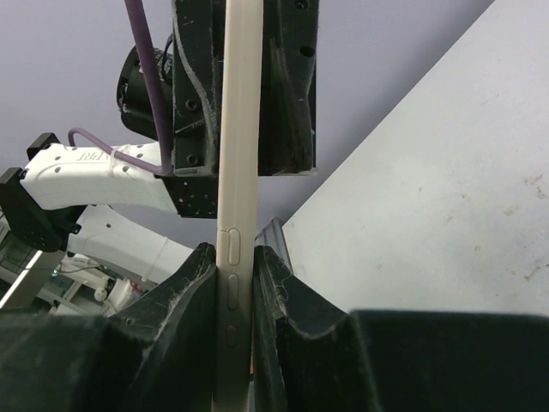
* **range to the spot at (173,245) (cm):** 50.7
* **closer to camera (the spot at (240,201) vs the spot at (475,201)):** spot at (240,201)
* **the spot at (147,164)/the spot at (418,139) closer to camera:** spot at (147,164)
